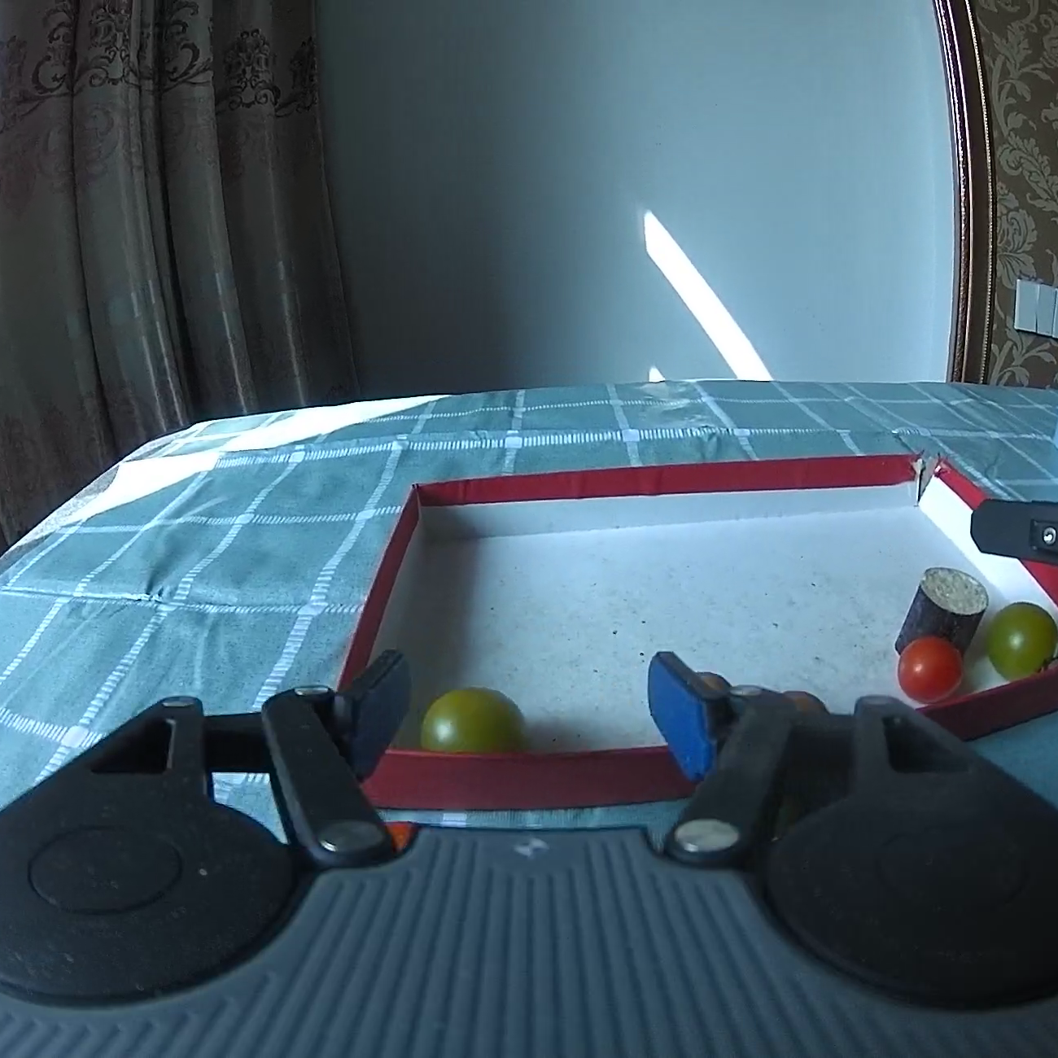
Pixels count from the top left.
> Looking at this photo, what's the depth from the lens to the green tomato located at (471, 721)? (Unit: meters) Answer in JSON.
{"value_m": 0.181}
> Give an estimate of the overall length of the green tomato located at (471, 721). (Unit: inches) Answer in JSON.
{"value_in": 1.3}
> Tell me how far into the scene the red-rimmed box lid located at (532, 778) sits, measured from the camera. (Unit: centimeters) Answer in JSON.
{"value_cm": 17.0}
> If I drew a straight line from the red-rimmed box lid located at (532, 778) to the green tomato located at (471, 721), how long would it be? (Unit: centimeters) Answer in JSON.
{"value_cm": 2.6}
